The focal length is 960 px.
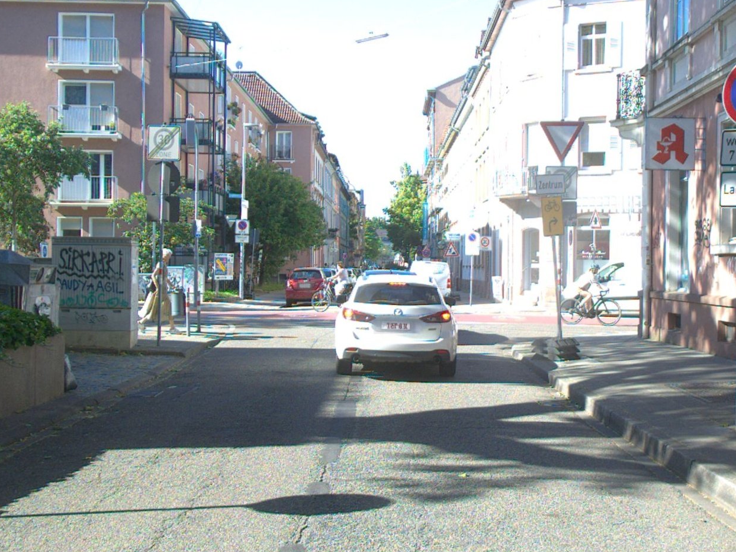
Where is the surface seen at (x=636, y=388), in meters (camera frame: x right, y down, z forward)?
(3.26, 1.30, 11.49)

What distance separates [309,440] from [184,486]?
1994mm

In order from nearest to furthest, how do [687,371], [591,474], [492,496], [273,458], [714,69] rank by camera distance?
[492,496] < [591,474] < [273,458] < [687,371] < [714,69]

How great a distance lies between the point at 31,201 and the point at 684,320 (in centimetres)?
2492

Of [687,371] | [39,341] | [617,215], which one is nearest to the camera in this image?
[39,341]

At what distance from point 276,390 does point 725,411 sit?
18.8 ft

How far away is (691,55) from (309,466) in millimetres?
11687

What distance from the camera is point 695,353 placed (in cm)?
1487

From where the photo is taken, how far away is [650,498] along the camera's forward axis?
6.71 m

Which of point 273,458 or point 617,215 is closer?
point 273,458

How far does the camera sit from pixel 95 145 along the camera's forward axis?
137ft

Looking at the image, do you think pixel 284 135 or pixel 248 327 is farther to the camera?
pixel 284 135

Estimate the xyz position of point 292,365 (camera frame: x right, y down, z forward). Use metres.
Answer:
(-1.26, 1.41, 15.95)

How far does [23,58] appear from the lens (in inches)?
1647

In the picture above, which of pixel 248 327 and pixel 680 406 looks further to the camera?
pixel 248 327

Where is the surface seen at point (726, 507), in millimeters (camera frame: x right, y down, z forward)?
(2488, 1534, 6538)

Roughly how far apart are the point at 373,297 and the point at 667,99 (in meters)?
7.71

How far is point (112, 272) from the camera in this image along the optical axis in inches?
674

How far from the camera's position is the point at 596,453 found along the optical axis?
27.7 feet

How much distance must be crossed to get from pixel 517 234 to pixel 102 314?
2452 cm

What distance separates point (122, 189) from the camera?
41718mm

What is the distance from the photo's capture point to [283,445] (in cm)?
861

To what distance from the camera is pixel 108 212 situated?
41.8 m
